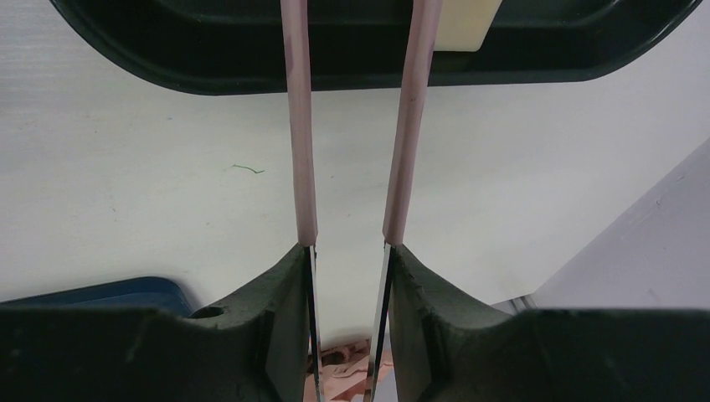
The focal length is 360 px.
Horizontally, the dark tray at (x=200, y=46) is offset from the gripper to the left.
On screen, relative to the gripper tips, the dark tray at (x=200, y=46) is higher.
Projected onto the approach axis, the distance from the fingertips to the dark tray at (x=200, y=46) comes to 0.039 m.
